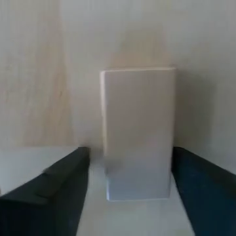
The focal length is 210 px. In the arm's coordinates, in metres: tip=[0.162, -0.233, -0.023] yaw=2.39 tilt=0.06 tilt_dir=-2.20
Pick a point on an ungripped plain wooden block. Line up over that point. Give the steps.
Ungripped plain wooden block: pixel (138, 131)
Going straight down, the gripper lands at: (135, 157)
Error right in the picture ≈ -0.001 m
Error up in the picture ≈ 0.020 m
Picture right, in the arm's axes = (cos(yaw), sin(yaw)) = (cos(2.39), sin(2.39)) = (-0.731, 0.683)
Picture up, in the arm's axes = (-sin(yaw), cos(yaw)) = (-0.683, -0.731)
Move = error right * picture right + error up * picture up = -0.001 * (-0.731, 0.683) + 0.020 * (-0.683, -0.731) = (-0.013, -0.015) m
Target = tip + move = (0.162, -0.233) + (-0.013, -0.015) = (0.149, -0.248) m
Distance to move = sqrt((-0.013)^2 + (-0.015)^2) = 0.01985 m
Lined up to begin with (within 0.02 m)? 0.01985 < 0.02, so yes
